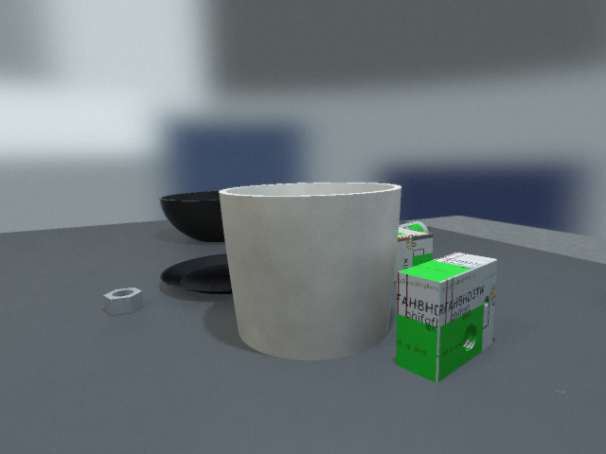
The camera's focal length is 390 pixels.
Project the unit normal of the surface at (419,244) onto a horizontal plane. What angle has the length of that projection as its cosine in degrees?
0
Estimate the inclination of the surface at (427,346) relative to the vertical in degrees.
0
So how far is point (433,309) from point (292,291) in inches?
3
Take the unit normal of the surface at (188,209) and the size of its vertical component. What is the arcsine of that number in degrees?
12
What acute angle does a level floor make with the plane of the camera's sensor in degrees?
80
